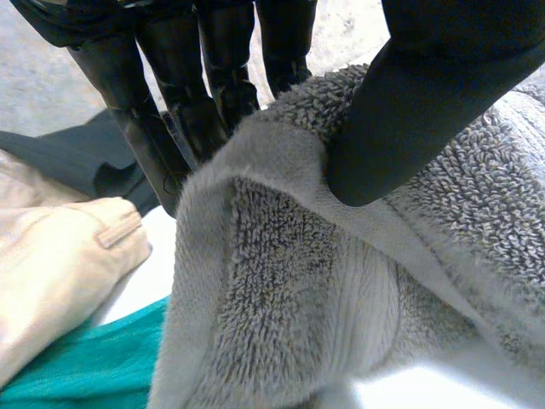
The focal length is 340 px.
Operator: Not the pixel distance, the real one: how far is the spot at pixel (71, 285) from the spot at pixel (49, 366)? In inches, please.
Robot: About 2.4 in, straight-line.
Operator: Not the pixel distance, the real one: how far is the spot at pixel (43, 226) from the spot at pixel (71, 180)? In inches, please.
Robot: About 3.0 in, straight-line.
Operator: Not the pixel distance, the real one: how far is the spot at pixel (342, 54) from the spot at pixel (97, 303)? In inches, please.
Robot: About 26.5 in, straight-line.
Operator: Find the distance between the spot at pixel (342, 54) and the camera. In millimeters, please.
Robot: That's 726 mm.
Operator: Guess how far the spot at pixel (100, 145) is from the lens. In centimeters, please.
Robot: Somewhere near 42.1 cm.
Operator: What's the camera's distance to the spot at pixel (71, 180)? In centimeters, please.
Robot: Estimated at 36.6 cm.
